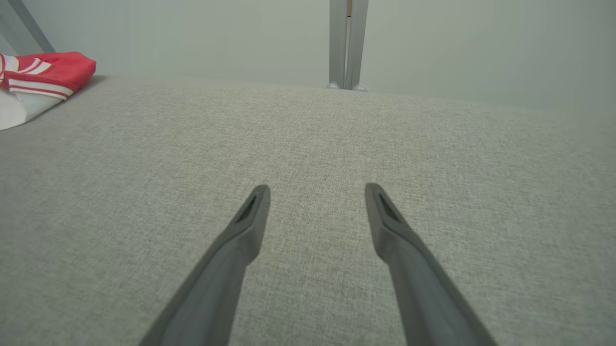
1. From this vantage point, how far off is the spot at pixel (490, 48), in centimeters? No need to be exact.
45 cm.
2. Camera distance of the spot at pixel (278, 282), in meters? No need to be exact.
0.12 m.
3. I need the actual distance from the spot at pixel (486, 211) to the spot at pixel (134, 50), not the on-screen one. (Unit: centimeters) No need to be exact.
90 cm.
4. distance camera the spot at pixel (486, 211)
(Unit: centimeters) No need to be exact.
15 cm.
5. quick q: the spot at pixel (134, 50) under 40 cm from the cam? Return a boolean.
False
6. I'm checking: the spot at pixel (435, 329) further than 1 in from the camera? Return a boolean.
True
